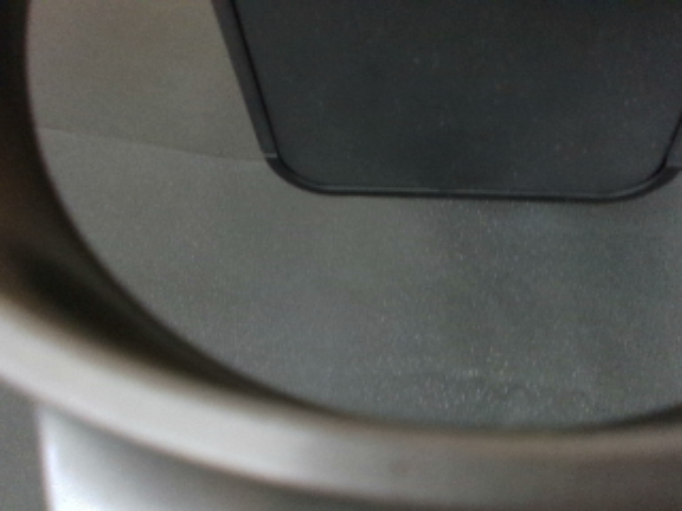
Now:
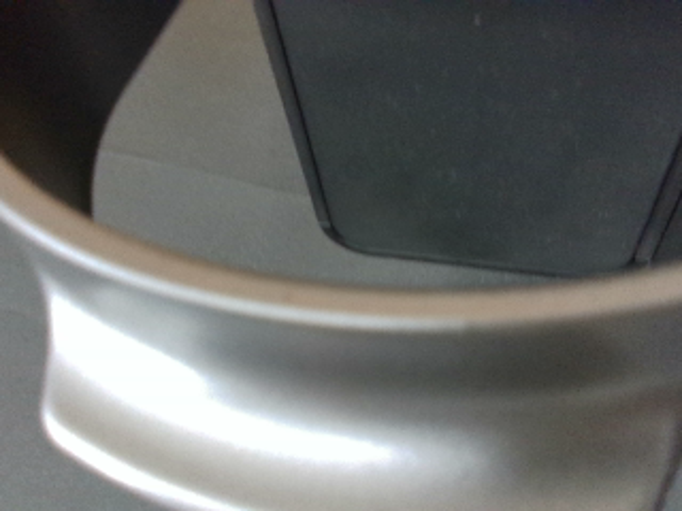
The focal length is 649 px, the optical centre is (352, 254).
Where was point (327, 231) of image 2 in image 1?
[274, 164]
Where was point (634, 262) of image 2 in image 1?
[664, 169]
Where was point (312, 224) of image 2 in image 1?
[258, 192]
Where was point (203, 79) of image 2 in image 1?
[122, 41]
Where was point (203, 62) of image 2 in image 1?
[122, 24]
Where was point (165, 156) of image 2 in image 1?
[80, 126]
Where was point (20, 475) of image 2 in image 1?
out of view
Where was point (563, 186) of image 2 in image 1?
[581, 63]
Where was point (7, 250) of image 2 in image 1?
out of view
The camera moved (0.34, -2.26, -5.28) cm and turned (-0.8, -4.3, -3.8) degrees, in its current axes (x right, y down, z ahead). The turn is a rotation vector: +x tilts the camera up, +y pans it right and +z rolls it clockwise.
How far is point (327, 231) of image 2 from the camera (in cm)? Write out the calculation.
In image 1: (274, 164)
Lens distortion: small
With the camera's turn undone = (274, 164) rotated by (0.8, 4.3, 3.8) degrees = (329, 152)
Disparity in y = 152 − 231 = -79 px
Pixels from centre = 152 − 254 = -102 px
Depth = (focal length × move down − pixels from centre × move ahead) / disparity = (649 × (-2.26) − (-102) × (-5.28)) / (-79) = (-1466.74 − 538.56) / (-79) = -2005.3 / (-79) = 25.4 cm
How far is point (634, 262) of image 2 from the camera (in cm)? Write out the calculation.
In image 1: (664, 169)
Lens distortion: small
With the camera's turn undone = (664, 169) rotated by (0.8, 4.3, 3.8) degrees = (732, 180)
Disparity in x = 732 − 634 = 98 px
Pixels from centre = 732 − 352 = 380 px
Depth = (focal length × move right − pixels from centre × move ahead) / disparity = (649 × 0.34 − 380 × (-5.28)) / 98 = (220.66 − (-2006.4)) / 98 = 2227.06 / 98 = 22.7 cm
